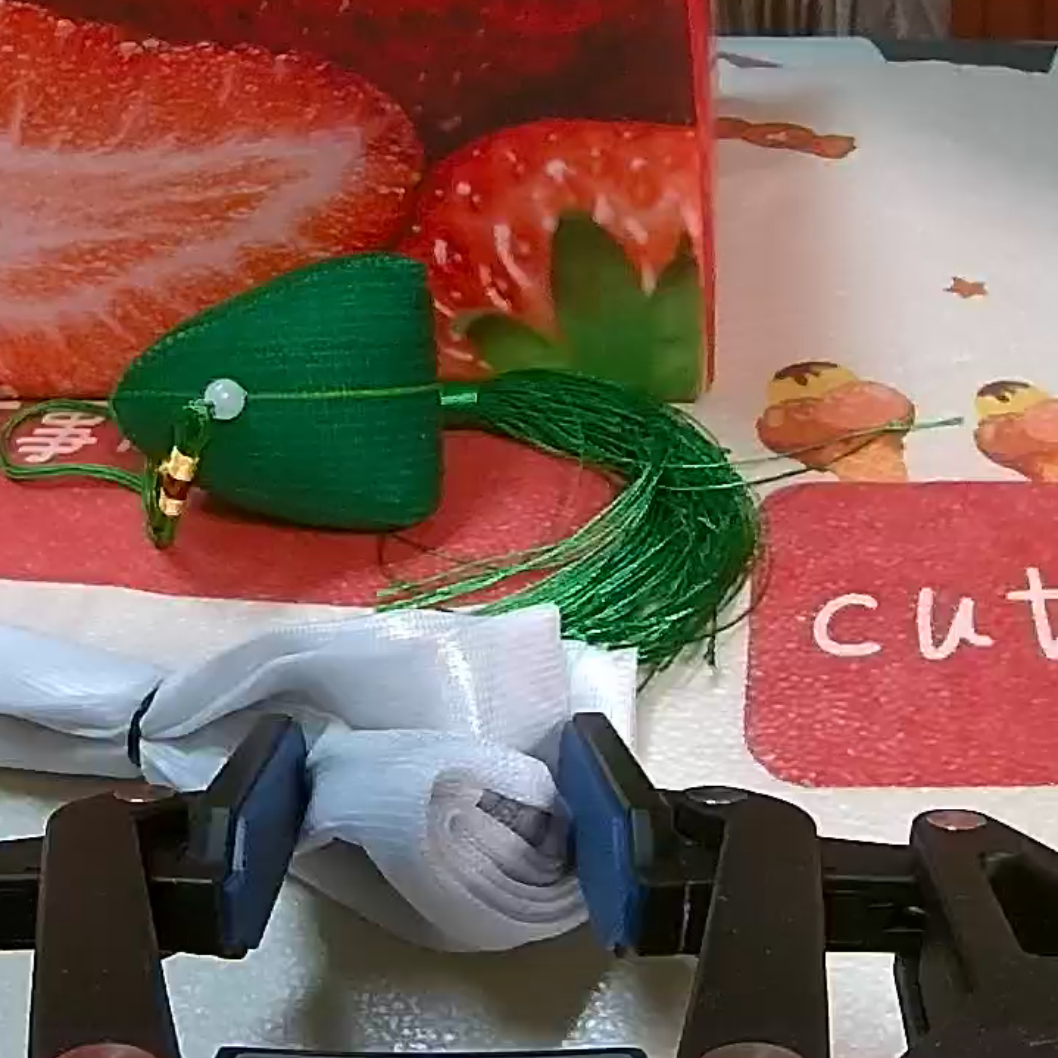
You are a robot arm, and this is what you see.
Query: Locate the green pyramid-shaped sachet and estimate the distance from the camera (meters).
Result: (306,421), 0.223 m
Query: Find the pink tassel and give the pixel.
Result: I'd need a view that shows the pink tassel, and this one doesn't.
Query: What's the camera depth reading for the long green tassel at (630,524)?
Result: About 0.223 m from the camera.
